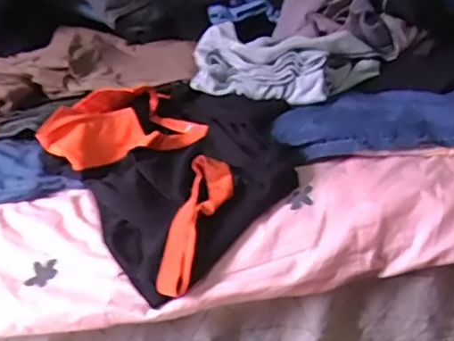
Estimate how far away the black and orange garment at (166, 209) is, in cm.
69.8
